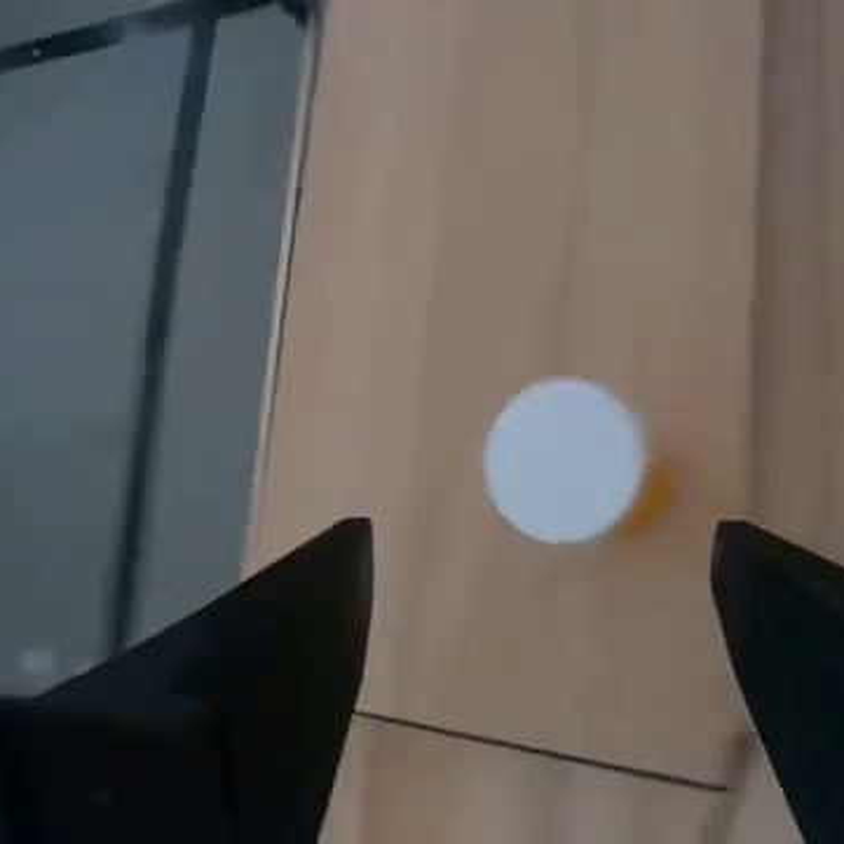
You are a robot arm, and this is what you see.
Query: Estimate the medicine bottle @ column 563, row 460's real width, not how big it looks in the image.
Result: Approximately 4.7 cm.
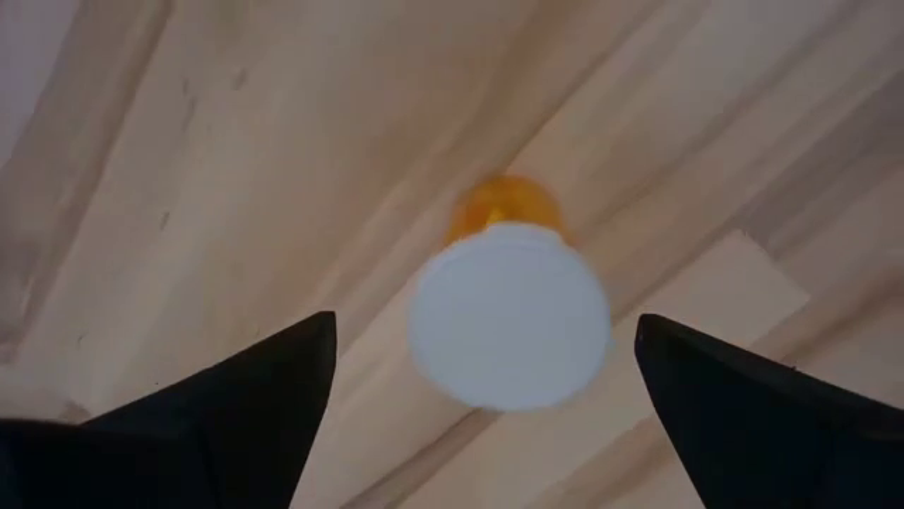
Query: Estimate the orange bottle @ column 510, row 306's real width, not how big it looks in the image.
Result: Approximately 4.2 cm.
